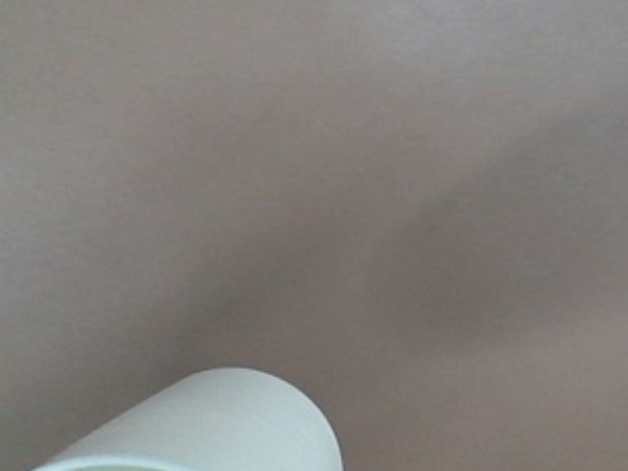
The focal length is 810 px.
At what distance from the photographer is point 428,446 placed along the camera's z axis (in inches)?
12.55

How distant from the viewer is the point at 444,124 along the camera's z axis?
0.29m

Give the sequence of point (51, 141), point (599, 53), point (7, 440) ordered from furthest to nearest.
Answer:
point (7, 440) > point (51, 141) > point (599, 53)

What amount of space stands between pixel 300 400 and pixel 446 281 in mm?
103

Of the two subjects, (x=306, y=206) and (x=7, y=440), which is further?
(x=7, y=440)

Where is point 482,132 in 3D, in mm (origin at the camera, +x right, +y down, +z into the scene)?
(61, -36, 291)

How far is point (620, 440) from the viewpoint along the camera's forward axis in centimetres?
31.0

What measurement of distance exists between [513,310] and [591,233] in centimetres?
4.1

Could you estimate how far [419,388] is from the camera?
12.35 inches

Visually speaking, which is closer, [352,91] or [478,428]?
[352,91]

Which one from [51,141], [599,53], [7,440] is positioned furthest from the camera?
[7,440]

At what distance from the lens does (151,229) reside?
12.24 inches

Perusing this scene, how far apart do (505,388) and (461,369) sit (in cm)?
1.9

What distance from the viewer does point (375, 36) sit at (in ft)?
0.94

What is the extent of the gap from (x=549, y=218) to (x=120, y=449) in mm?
197

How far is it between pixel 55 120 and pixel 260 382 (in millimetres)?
142

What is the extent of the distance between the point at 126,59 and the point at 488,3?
0.418ft

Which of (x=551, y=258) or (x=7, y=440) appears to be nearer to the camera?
(x=551, y=258)

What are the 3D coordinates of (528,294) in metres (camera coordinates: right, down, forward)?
(0.081, 0.022, 0.301)

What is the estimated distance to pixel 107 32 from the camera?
0.30 m

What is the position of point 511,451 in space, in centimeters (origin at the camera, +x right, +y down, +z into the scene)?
(8.0, 8.7, 31.5)

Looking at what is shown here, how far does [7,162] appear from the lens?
0.31m

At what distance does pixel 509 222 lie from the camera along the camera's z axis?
296 mm
